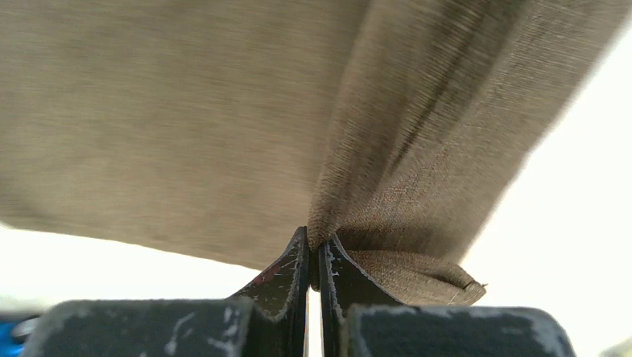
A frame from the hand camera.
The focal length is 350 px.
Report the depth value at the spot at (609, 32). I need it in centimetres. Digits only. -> 16.3
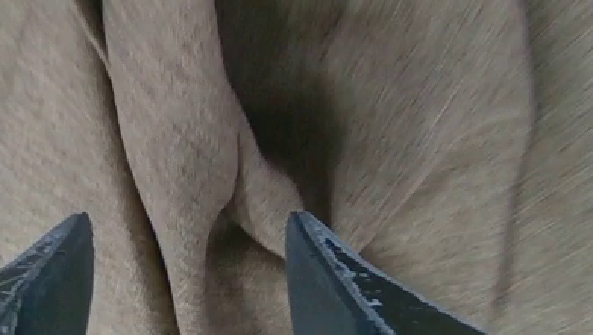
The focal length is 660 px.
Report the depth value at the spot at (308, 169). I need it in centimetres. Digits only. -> 22.0
